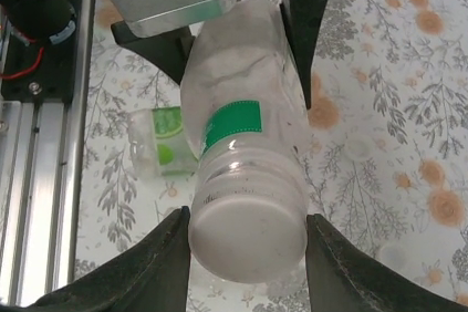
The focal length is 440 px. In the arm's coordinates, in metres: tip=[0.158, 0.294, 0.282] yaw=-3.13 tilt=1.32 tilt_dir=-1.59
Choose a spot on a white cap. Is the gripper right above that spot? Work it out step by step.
White cap: pixel (241, 227)
Spot straight below the gripper: (249, 223)
Gap right in the image ≈ -0.004 m
Gap up in the image ≈ -0.005 m
Image right, in the arm's axes = (cos(yaw), sin(yaw)) = (cos(-3.13), sin(-3.13)) = (-1.000, -0.012)
Image up, in the arm's axes = (-sin(yaw), cos(yaw)) = (0.012, -1.000)
Move = gap right × image right + gap up × image up = -0.004 × (-1.000, -0.012) + (-0.005) × (0.012, -1.000) = (0.004, 0.005) m
New position = tip + move = (0.158, 0.294) + (0.004, 0.005) = (0.162, 0.299) m
Distance to move = √(0.004² + 0.005²) = 0.006 m
Lined up (within 0.02 m)? 0.006 < 0.02, so yes
